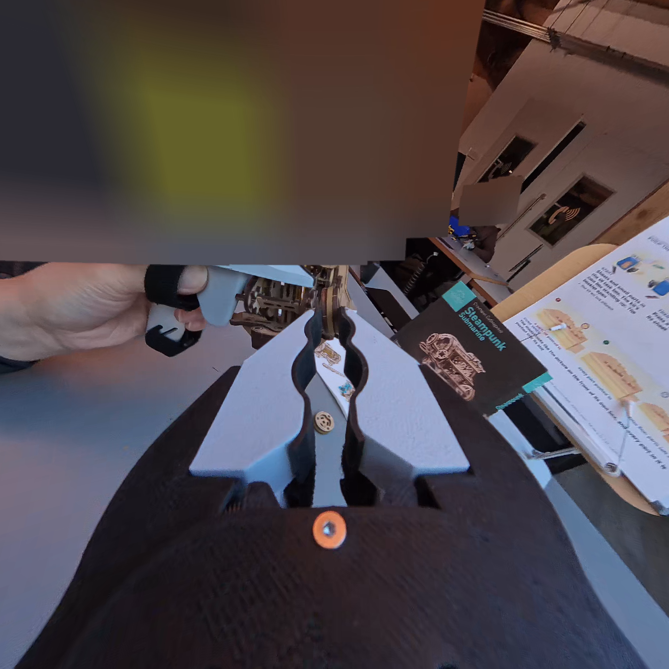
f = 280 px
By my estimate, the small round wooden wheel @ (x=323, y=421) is 13.5in from the camera.
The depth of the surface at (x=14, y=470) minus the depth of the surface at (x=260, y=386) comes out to 4.1in.
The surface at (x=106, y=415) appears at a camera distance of 9.3in.
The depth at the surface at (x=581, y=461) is 63.9in.
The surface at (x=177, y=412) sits 10.6in from the camera.
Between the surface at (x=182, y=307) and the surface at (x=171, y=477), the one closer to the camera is the surface at (x=171, y=477).
